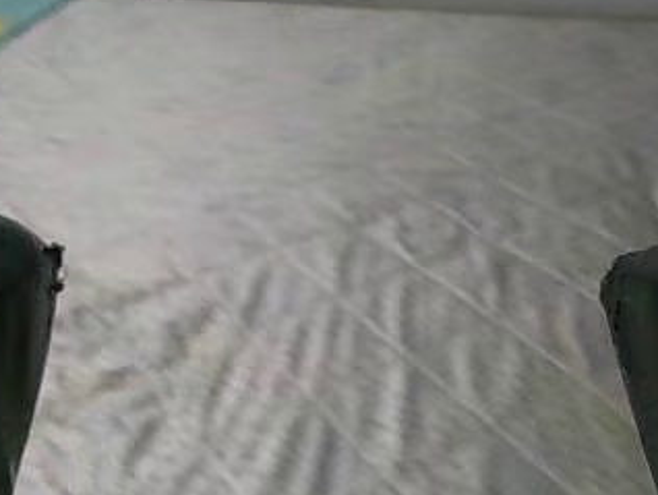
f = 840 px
What depth would a depth sensor at the camera report for the spot at pixel [592, 212]? -> 91.5 centimeters or so.
Let me know the depth of the spot at pixel [170, 125]. -> About 107.3 centimeters.
is the spot at pixel [261, 230] further away than 50 centimeters from cam
Yes or no? -> yes
Camera-to-spot at pixel [222, 429] range? -> I'd estimate 65.0 centimeters.
Would you say the spot at pixel [121, 288] or the spot at pixel [394, 164] is farther from the camera? -> Probably the spot at pixel [394, 164].
